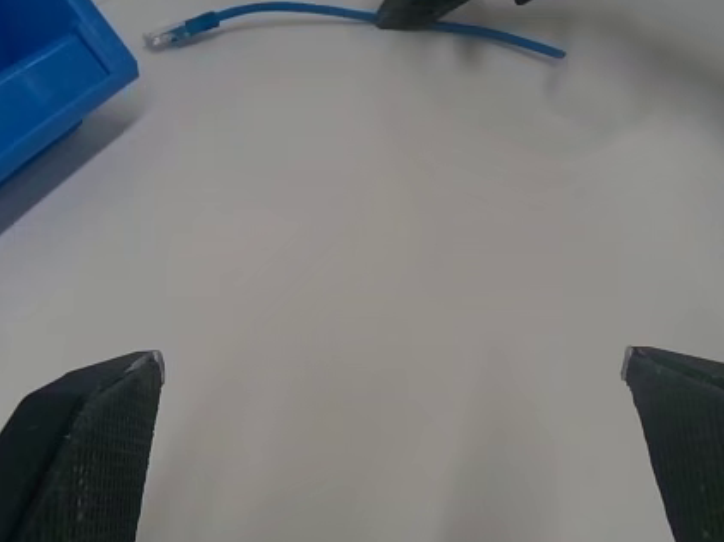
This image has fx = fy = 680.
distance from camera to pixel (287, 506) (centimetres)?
roughly 17.0 centimetres
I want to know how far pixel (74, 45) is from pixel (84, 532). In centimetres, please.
roughly 22.9 centimetres
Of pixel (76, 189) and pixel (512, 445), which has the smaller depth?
pixel (512, 445)
